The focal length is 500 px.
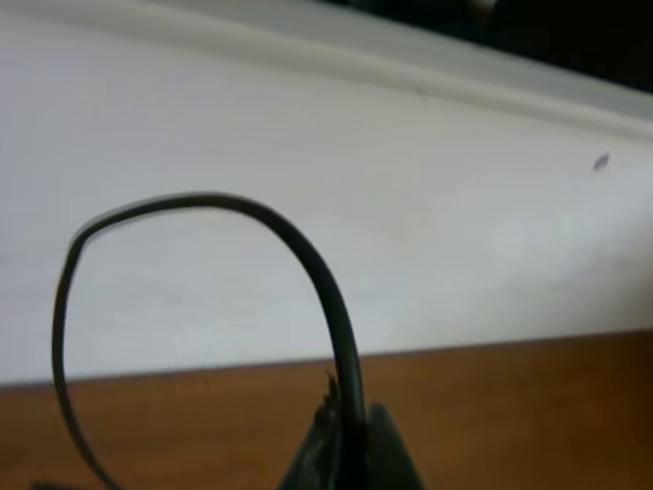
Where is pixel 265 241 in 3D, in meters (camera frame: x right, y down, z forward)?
(-0.052, -0.003, 0.437)

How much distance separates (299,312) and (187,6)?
321 millimetres

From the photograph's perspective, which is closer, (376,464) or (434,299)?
(376,464)

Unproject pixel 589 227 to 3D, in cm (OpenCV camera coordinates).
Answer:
(31.8, -2.1, 57.3)

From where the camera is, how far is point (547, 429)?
0.646 m

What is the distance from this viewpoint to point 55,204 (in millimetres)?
355

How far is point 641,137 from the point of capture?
479mm

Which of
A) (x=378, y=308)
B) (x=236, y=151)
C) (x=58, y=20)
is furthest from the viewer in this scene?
(x=378, y=308)

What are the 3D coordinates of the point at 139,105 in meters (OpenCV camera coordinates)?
(-0.116, -0.087, 0.319)

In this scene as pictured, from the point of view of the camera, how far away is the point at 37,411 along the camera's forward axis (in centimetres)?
47.6

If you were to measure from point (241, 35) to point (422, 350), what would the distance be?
19.64 inches

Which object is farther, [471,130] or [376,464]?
[471,130]

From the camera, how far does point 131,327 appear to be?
0.474 metres

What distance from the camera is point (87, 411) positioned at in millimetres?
489

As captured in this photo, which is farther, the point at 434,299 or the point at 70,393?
the point at 434,299

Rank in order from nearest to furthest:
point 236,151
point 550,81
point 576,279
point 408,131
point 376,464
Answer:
point 376,464 → point 236,151 → point 408,131 → point 550,81 → point 576,279

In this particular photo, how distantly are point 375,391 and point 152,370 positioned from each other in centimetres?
25.9

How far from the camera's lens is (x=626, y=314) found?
805 millimetres

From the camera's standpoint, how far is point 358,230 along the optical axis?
461 mm

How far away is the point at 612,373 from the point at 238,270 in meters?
0.662

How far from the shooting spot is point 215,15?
11.72 inches

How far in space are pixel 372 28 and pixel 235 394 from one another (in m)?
0.396

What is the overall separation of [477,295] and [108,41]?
0.485 metres
